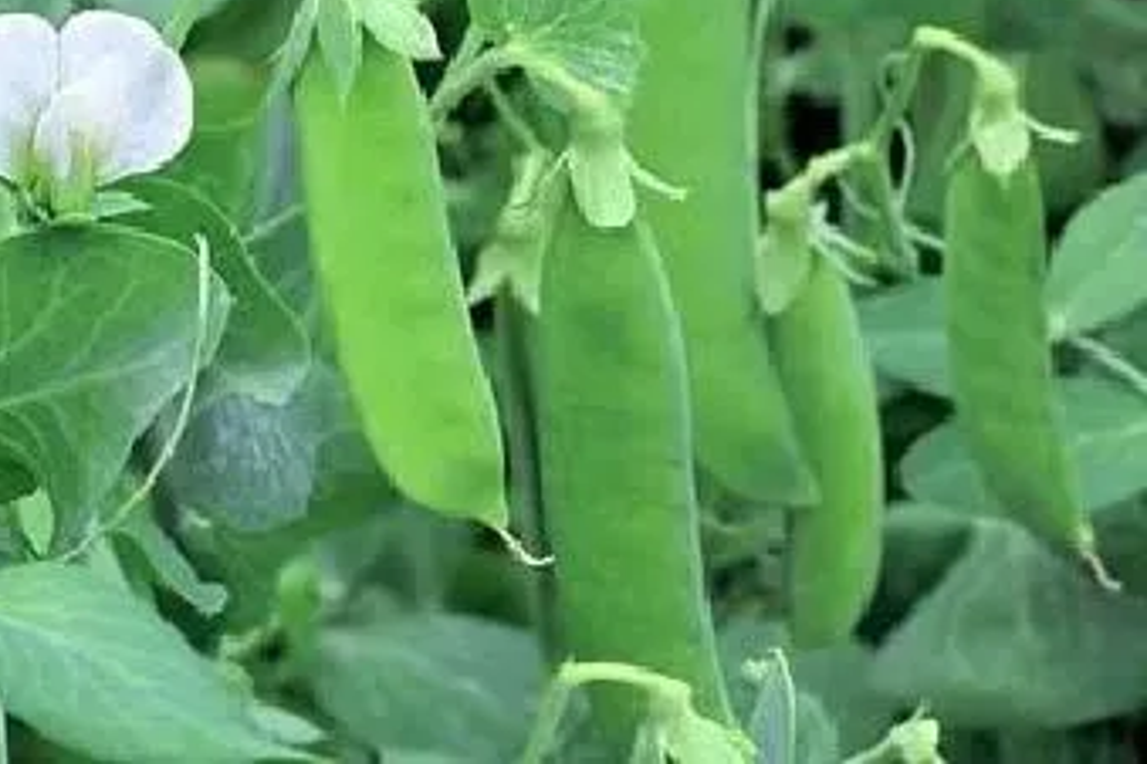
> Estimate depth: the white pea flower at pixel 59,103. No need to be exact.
58cm
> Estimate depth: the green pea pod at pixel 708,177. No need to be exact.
68cm
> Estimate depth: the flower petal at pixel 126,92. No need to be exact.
58cm
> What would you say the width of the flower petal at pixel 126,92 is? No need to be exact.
2cm
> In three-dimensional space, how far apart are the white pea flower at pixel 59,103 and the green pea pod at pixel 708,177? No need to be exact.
13cm
